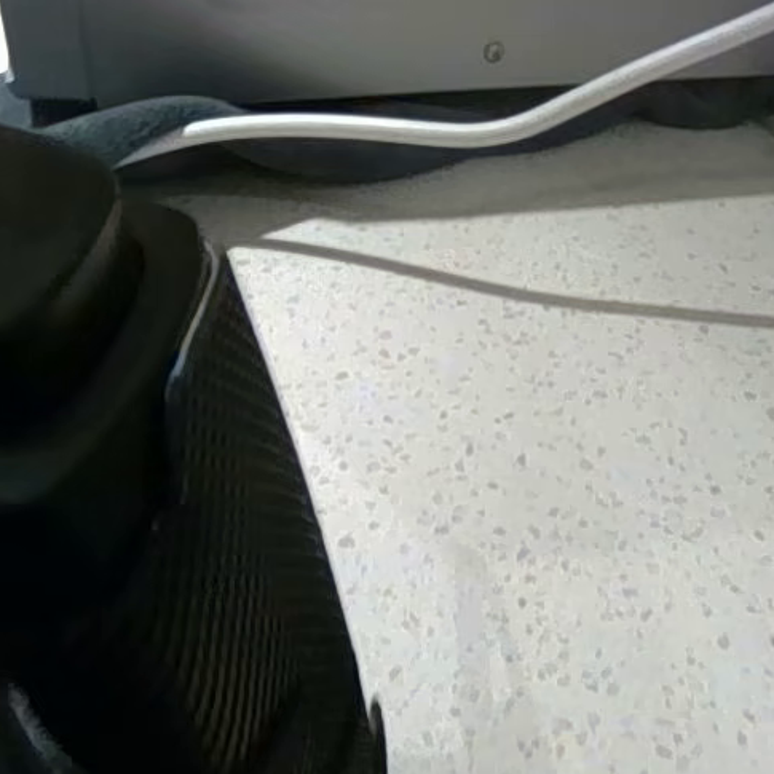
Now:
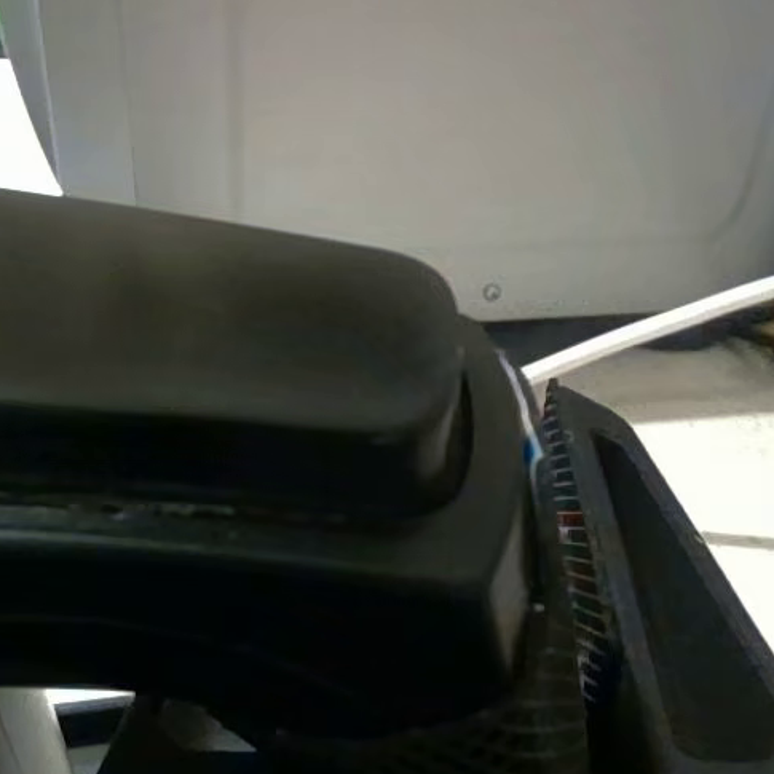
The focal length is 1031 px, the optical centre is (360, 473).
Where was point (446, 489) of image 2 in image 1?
on the gripper
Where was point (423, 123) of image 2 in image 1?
out of view
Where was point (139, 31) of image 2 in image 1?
out of view
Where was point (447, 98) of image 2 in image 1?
out of view
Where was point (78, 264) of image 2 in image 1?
on the gripper
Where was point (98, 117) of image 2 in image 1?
out of view
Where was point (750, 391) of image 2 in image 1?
out of view
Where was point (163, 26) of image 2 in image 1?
out of view
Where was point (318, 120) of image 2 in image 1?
out of view
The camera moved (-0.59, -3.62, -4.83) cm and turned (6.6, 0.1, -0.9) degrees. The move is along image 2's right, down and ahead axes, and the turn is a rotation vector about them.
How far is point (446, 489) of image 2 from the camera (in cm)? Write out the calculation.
Same point in image 1: it moves with the camera, so can't triangulate
Estimated depth ≈ 6.6 cm
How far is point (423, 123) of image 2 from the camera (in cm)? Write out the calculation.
Same point in image 1: out of view, so can't triangulate
Estimated depth ≈ 41.5 cm
